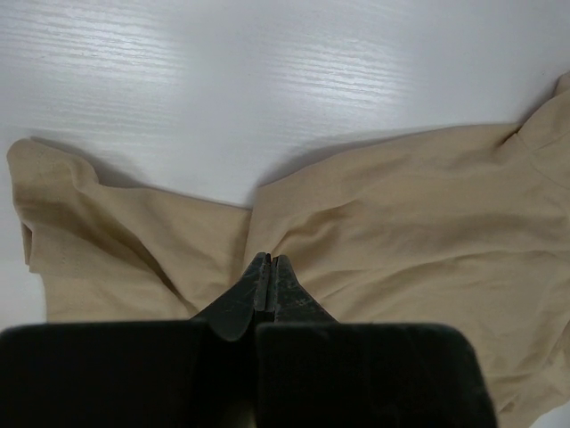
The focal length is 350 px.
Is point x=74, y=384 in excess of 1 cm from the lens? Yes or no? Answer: yes
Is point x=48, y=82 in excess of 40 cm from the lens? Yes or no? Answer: no
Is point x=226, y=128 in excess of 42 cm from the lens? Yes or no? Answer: no
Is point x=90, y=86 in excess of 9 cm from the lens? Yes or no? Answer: yes
